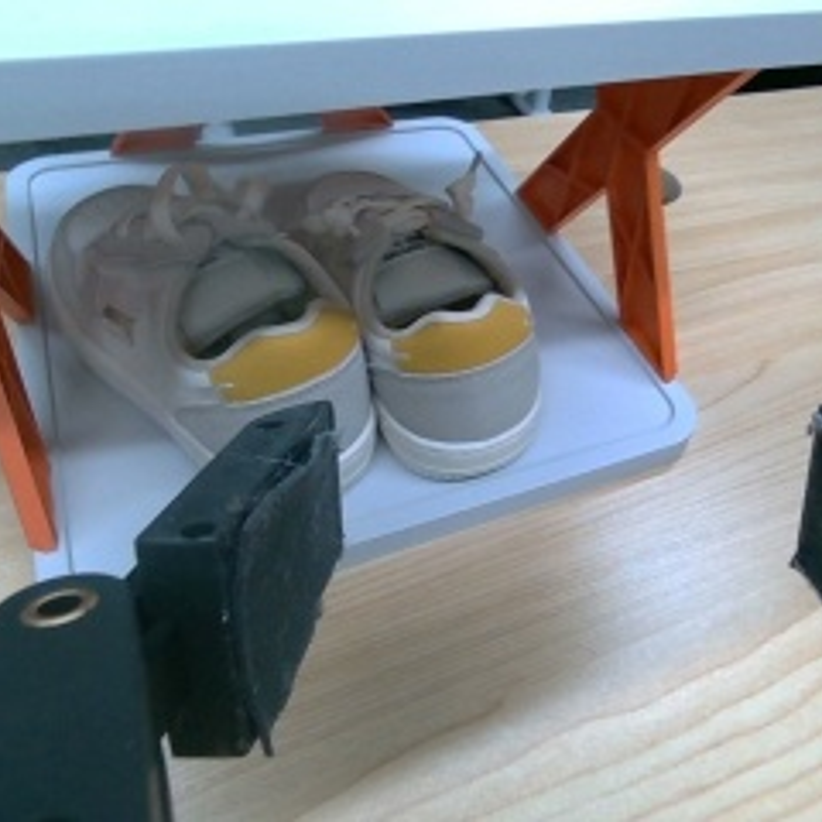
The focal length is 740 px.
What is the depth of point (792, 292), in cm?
38.3
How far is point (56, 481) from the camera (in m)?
0.244
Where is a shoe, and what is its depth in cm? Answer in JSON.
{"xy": [392, 238], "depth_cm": 25.5}
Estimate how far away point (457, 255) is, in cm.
26.4
